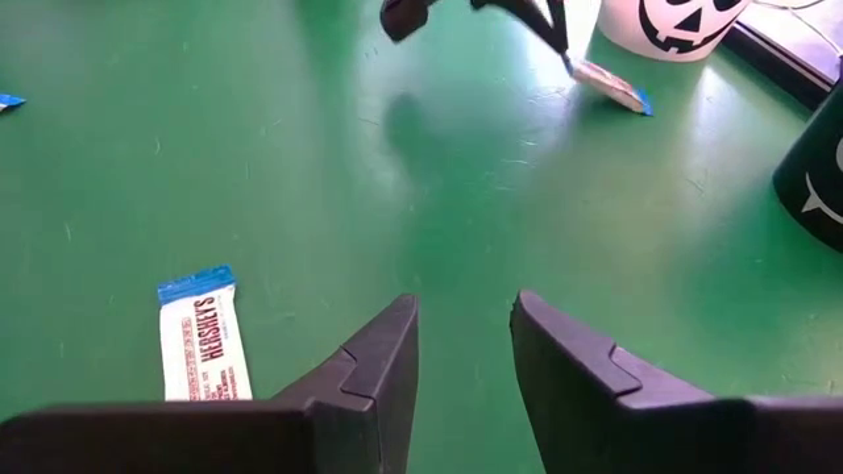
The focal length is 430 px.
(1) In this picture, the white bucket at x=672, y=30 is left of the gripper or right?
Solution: Right, as far as I can tell.
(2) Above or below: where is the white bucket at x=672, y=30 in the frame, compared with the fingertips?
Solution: The white bucket at x=672, y=30 appears above the fingertips in the frame.
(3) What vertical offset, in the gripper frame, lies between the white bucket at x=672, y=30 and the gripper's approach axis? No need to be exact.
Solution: 94 millimeters up in the tool frame.
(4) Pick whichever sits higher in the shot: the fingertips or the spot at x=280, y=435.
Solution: The fingertips are higher in the shot.
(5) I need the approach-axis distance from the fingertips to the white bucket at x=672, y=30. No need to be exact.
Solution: That'd be 302 millimeters.
